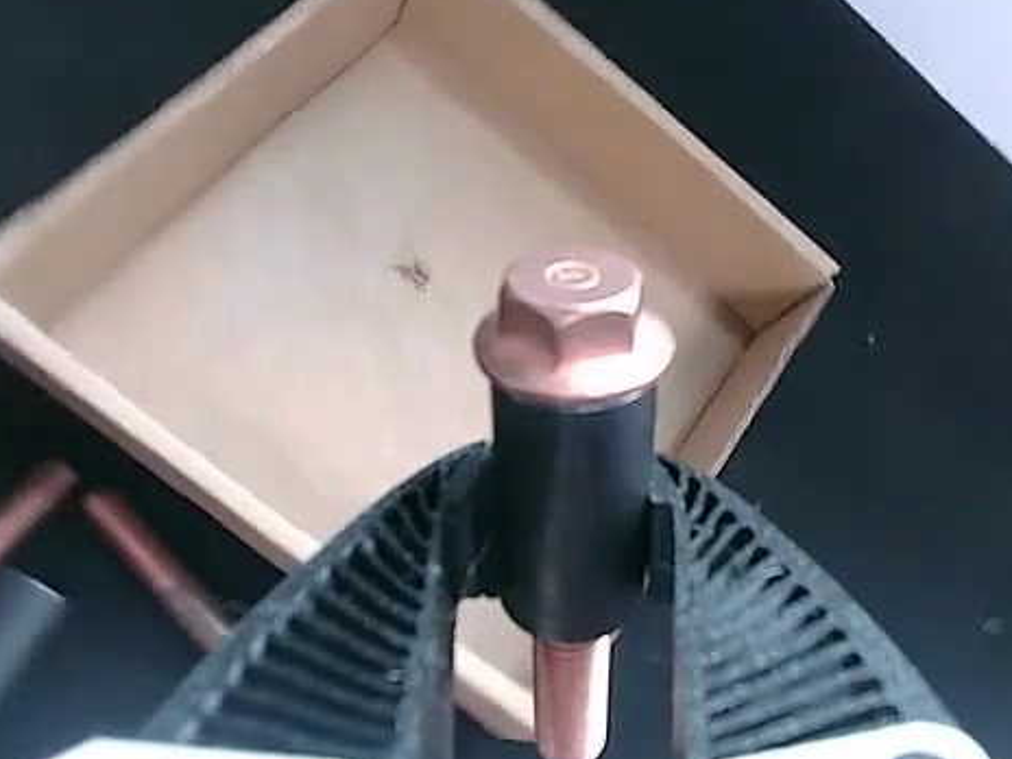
The physical width of the dark cylinder at (570, 472) comes out to 0.017 m.
The picture puts the dark cylinder at (570, 472) at a depth of 0.110 m.
The 3D distance between the cardboard box at (254, 288) and the dark cylinder at (570, 472) comes to 0.182 m.
The z-distance from the camera to the cardboard box at (254, 288) is 0.267 m.
